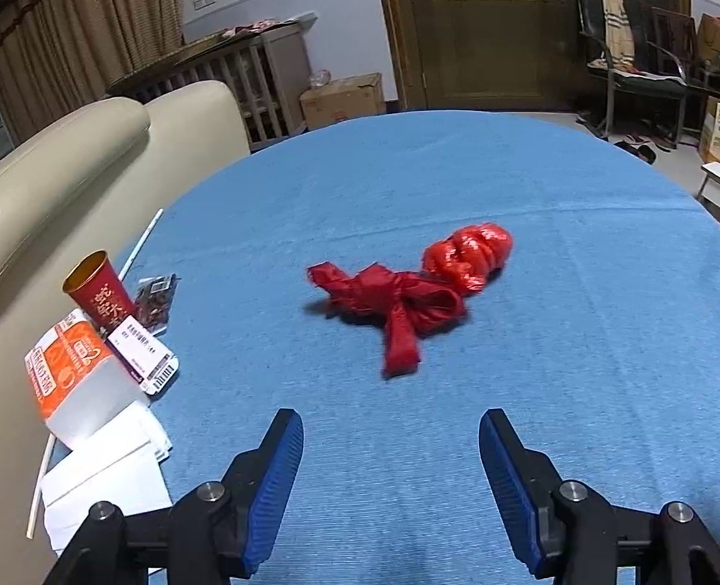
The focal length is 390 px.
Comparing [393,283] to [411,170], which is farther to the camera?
[411,170]

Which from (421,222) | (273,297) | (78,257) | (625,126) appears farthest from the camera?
(625,126)

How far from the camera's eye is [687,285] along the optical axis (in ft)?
0.883

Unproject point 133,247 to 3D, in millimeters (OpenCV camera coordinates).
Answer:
(-373, -80, 553)

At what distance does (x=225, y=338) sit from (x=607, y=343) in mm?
334

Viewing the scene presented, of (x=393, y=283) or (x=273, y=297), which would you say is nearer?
(x=393, y=283)

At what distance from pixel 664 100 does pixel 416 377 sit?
9.275 ft

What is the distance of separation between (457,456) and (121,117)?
0.707 meters

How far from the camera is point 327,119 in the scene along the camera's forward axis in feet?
7.087

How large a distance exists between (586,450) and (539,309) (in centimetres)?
12.9

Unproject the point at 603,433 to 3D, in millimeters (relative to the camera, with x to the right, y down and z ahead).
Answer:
(160, 91, 204)

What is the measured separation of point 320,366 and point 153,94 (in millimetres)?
2376

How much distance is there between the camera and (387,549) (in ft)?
0.612

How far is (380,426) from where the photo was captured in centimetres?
25.1

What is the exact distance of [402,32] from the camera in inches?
82.72

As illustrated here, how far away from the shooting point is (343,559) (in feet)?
0.612

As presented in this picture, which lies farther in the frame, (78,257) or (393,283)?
(78,257)

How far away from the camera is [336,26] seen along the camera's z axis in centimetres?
211.8

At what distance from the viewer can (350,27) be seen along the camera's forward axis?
2.116m

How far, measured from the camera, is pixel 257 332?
344 millimetres

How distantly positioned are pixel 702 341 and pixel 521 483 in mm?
292

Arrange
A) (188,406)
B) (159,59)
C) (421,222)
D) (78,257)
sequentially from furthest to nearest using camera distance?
(159,59), (78,257), (421,222), (188,406)

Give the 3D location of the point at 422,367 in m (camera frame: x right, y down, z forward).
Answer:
(0.046, 0.056, 0.279)
